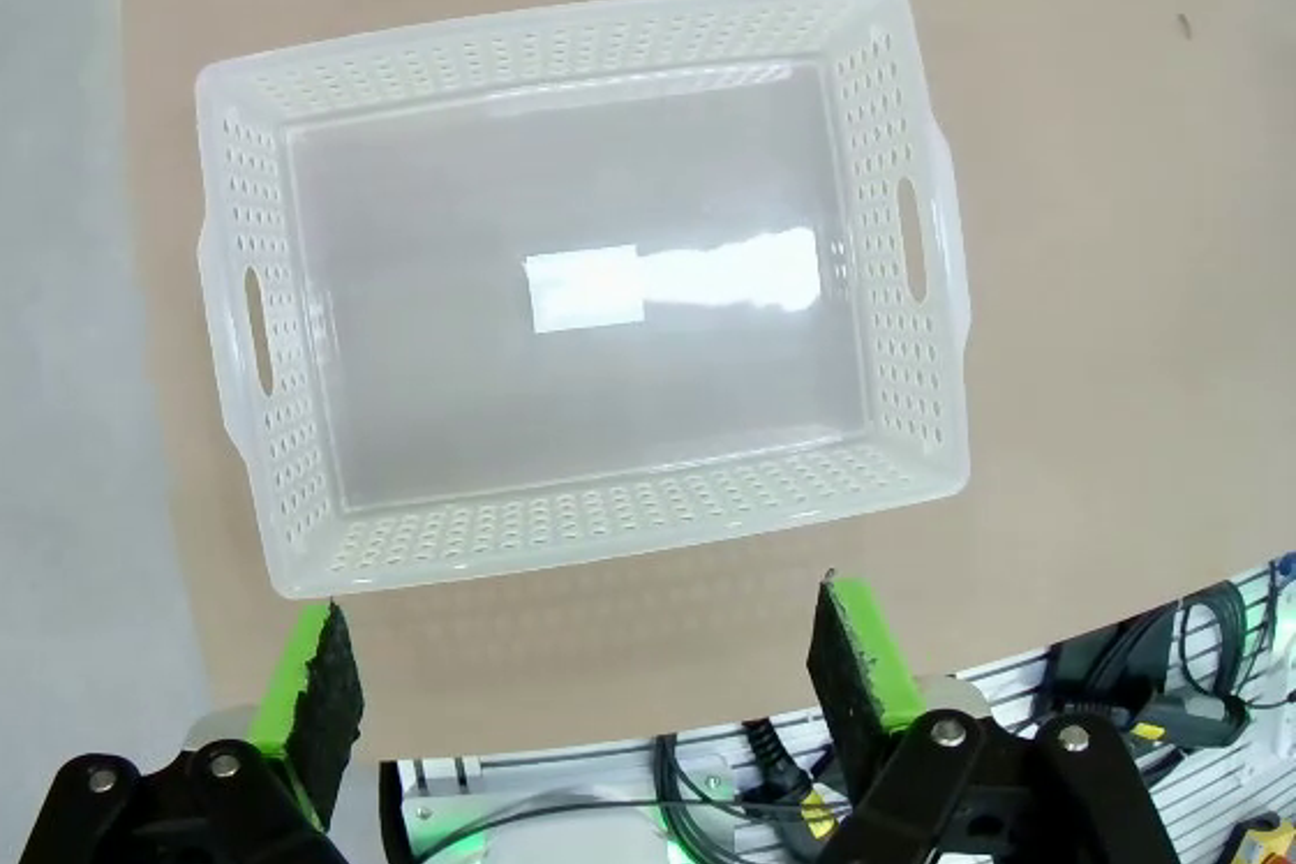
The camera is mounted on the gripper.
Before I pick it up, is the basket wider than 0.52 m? No.
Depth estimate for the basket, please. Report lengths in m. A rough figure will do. 0.31 m.
